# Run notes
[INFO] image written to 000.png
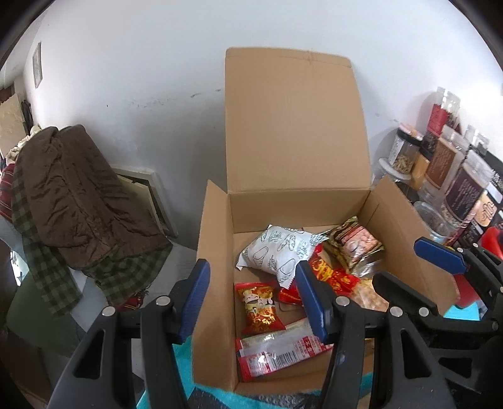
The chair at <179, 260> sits 600mm from the camera.
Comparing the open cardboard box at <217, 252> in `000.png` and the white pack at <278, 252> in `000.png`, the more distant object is the white pack.
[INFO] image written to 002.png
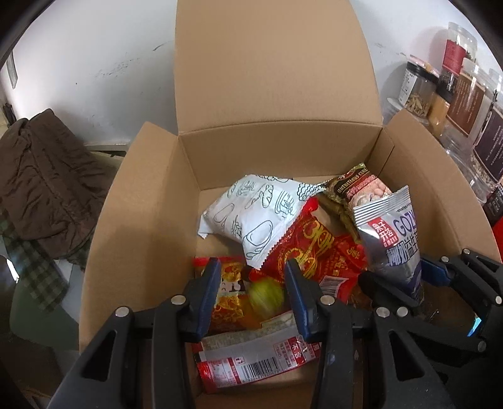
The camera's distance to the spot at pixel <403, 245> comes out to 83mm.
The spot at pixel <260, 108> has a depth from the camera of 161mm.
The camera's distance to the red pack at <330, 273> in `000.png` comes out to 230mm.
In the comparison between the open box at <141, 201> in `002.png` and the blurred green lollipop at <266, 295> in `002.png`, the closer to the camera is the open box.
